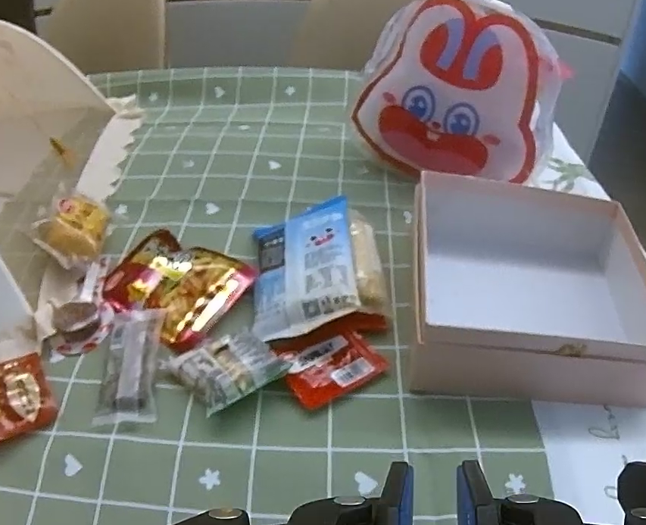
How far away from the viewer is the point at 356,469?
0.343 meters

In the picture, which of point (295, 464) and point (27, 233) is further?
point (27, 233)

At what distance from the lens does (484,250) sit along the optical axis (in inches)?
20.44

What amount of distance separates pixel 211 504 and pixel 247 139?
1.516 ft

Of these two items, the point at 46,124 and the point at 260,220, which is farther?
the point at 46,124

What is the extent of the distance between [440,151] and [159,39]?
2.694 feet

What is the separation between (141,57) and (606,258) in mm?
1030

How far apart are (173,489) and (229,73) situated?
0.603m

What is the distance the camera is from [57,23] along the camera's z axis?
3.857ft

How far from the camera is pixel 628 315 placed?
441mm

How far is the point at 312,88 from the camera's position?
0.766 m

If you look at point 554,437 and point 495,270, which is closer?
point 554,437

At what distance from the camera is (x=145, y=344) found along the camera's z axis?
420 millimetres

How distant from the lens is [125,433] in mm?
361

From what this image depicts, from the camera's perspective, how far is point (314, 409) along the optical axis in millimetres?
381

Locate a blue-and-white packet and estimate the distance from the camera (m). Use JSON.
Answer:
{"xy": [306, 261], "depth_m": 0.455}

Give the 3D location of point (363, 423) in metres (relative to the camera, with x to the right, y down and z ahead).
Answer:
(0.026, 0.109, 0.371)

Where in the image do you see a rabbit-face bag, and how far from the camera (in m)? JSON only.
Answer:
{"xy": [457, 95], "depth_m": 0.535}

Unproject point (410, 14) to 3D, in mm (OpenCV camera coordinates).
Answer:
(80, -259, 542)

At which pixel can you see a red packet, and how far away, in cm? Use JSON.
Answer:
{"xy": [336, 371], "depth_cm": 40.1}
